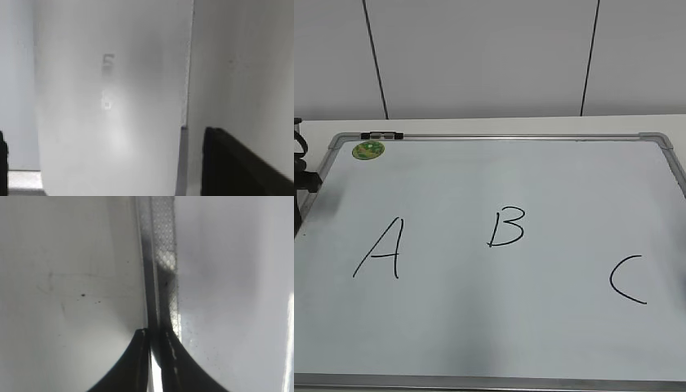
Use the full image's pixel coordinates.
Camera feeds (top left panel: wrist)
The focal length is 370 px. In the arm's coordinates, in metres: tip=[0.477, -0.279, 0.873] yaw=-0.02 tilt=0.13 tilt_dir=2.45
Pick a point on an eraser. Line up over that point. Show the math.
Eraser: at (109, 59)
Going straight down, the gripper lands at: (110, 107)
Offset right in the image ≈ -0.001 m
Offset up in the image ≈ 0.021 m
Image right, in the arm's axes = (cos(yaw), sin(yaw)) = (cos(-0.02), sin(-0.02)) = (1.000, -0.020)
Image up, in the arm's axes = (-sin(yaw), cos(yaw)) = (0.020, 1.000)
Move = offset right * image right + offset up * image up = -0.001 * (1.000, -0.020) + 0.021 * (0.020, 1.000) = (-0.001, 0.021) m
Target = tip + move = (0.477, -0.279) + (-0.001, 0.021) = (0.476, -0.258) m
Length of the move = sqrt((-0.001)^2 + 0.021^2) = 0.021 m
Lined up before the move (within 0.02 m)? 0.021 >= 0.02, so no
